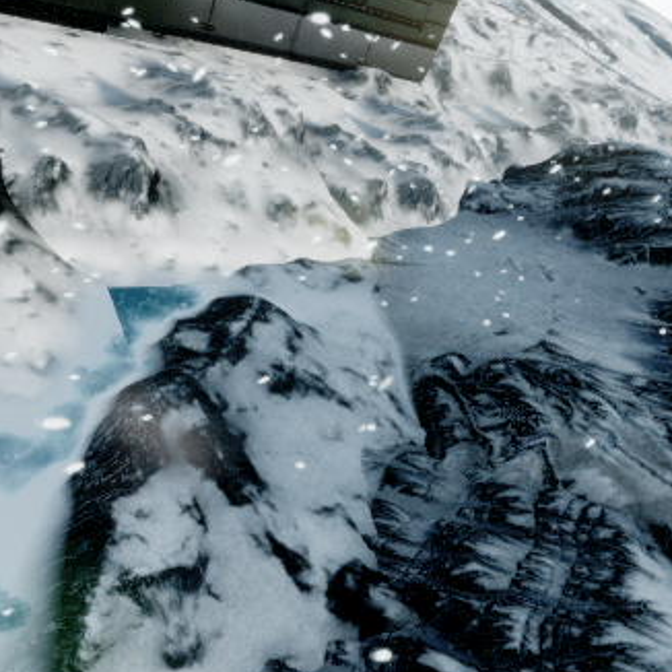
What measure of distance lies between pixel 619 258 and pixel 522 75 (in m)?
12.4

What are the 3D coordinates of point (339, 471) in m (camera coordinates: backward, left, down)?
(-5.61, 0.00, 1.13)

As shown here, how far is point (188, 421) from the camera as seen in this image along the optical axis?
4700 millimetres

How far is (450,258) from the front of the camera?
9.46 metres

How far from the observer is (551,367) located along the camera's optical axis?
7.01 m

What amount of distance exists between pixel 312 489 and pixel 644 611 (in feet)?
7.50

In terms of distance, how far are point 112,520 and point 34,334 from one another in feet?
7.09

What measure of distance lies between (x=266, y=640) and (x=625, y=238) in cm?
876

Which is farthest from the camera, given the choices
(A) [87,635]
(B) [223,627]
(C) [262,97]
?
(C) [262,97]

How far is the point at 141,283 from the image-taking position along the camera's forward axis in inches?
269

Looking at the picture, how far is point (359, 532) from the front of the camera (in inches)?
195

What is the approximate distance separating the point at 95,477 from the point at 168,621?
108 centimetres

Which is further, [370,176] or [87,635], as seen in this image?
[370,176]

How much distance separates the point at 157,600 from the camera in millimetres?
3877

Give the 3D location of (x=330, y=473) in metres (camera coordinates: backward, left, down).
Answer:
(-5.52, 0.07, 1.13)

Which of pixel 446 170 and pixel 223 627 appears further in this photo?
pixel 446 170

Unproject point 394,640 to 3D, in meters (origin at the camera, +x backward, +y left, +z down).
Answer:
(-4.11, -0.33, 1.84)

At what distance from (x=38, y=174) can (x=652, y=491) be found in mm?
6262

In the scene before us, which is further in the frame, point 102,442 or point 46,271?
point 46,271

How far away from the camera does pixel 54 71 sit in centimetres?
866

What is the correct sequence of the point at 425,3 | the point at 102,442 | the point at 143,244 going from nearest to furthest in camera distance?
the point at 102,442, the point at 143,244, the point at 425,3

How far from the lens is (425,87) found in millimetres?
14751

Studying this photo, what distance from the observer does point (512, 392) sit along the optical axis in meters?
6.37
